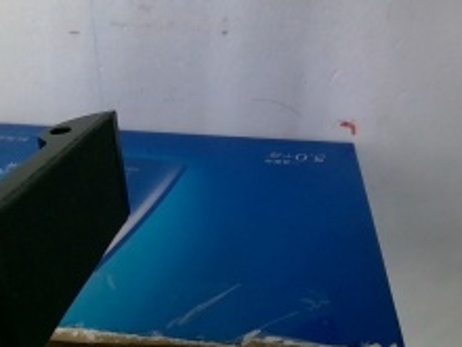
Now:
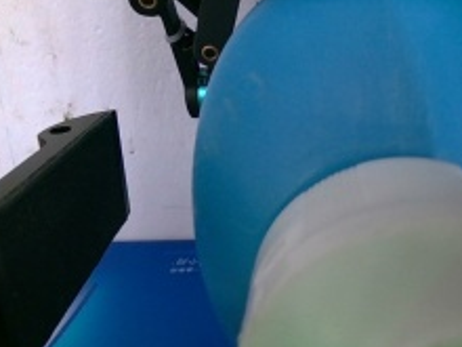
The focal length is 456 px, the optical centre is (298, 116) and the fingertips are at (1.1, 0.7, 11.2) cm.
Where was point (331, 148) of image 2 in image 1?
out of view
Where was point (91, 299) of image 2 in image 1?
[175, 189]
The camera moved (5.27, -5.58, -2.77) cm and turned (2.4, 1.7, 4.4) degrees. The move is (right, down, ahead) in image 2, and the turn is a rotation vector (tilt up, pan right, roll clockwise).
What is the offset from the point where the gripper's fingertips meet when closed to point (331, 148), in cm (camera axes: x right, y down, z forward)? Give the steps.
Match in image 1: out of view, so can't triangulate
Estimated depth ≈ 8.1 cm
Right of the camera = (x − centre x) × depth ÷ focal length = (331 − 298) × 8.1 ÷ 456 = 0.6 cm
Down from the camera = (y − centre y) × depth ÷ focal length = (148 − 116) × 8.1 ÷ 456 = 0.6 cm
Offset = (right, down, depth) − fingertips = (0.6, 0.6, 8.1) − (1.1, 0.7, 11.2) = (-0.5, -0.1, -3.1) cm
Is that point where the fingertips would close? maybe
